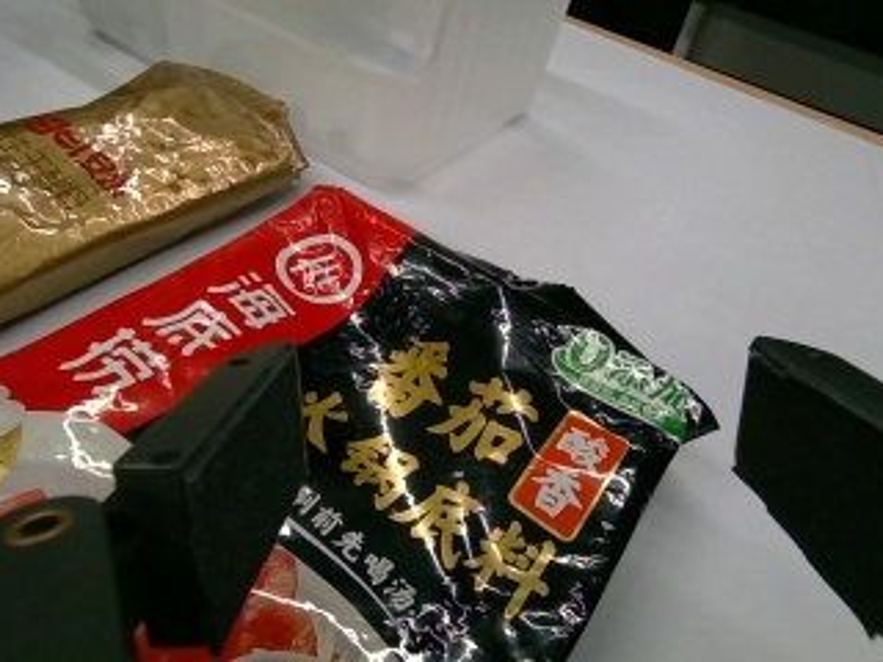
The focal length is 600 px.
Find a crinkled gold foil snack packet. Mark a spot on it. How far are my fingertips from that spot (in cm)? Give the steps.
Where the fingertips would meet: at (515, 365), depth: about 11.2 cm
Crinkled gold foil snack packet: at (31, 199), depth: about 18.3 cm
Forward = object depth - fingertip depth = 18.3 - 11.2 = 7.1 cm
Right of the fingertips: about -14.3 cm
Down from the fingertips: about -4.7 cm
Distance = sqrt(forward^2 + right^2 + down^2) = sqrt(7.1^2 + (-14.3)^2 + (-4.7)^2) = 16.6 cm
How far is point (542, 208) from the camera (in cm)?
27.3
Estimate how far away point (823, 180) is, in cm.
33.5
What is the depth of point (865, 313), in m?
0.26
